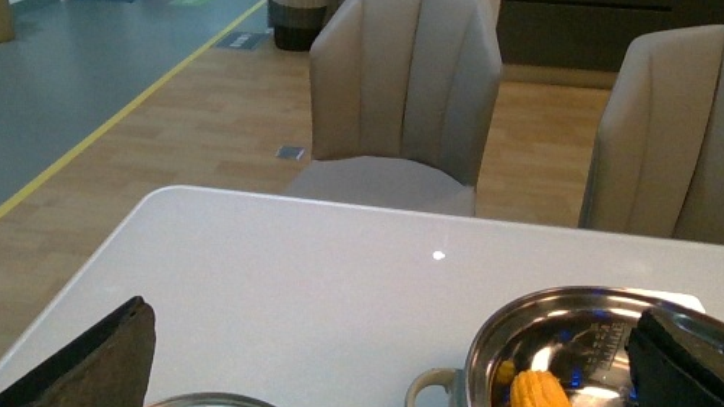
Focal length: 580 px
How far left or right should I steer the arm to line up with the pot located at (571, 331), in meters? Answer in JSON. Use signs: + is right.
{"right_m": 0.170}
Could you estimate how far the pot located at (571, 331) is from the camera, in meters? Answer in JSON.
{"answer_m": 0.437}
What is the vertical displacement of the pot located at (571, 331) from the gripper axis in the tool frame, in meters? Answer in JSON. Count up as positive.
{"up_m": -0.235}
